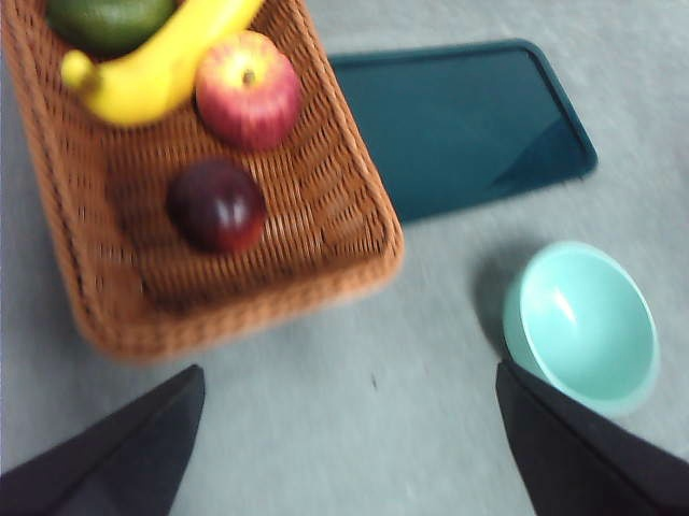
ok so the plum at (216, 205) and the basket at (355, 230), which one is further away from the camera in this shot the basket
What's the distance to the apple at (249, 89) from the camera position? 31.3 cm
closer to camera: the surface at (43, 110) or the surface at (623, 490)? the surface at (623, 490)
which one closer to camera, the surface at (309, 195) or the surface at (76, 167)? the surface at (76, 167)
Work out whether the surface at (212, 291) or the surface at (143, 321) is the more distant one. the surface at (212, 291)
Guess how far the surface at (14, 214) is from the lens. 31.3 cm
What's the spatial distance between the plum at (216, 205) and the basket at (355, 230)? 9.9 cm
